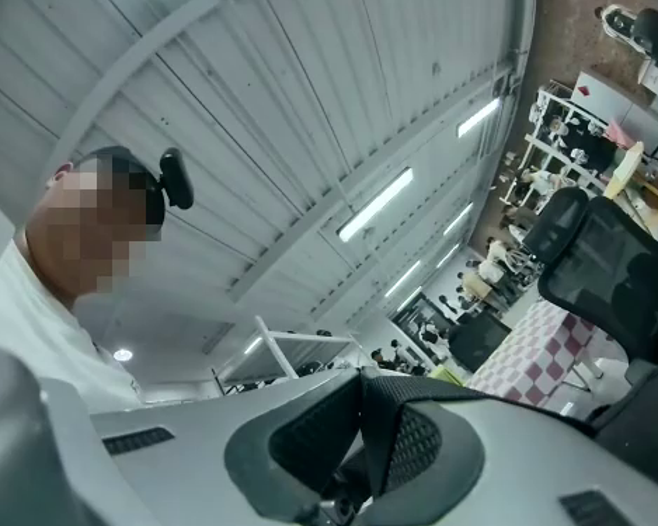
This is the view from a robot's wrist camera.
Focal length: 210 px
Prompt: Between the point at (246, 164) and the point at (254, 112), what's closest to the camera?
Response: the point at (254, 112)

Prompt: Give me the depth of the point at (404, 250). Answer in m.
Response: approx. 4.2 metres

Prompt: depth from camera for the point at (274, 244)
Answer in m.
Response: approx. 2.3 metres

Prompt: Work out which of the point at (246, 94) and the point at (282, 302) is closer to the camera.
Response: the point at (246, 94)

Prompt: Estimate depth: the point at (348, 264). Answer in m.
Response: approx. 3.7 metres

